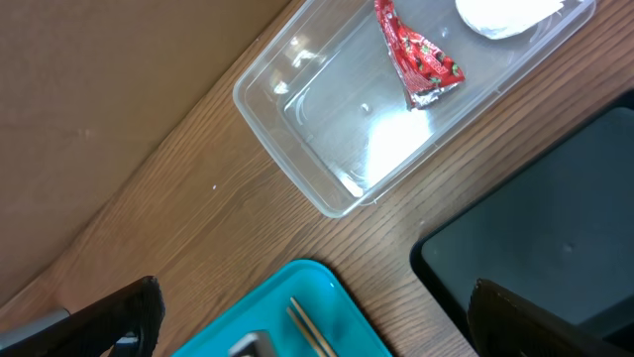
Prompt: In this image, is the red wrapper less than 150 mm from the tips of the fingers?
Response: nope

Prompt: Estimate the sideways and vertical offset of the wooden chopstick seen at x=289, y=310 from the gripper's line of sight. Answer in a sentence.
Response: Jog 35 mm to the left and 276 mm down.

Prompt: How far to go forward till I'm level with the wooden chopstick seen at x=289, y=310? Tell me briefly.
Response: Around 250 mm to go.

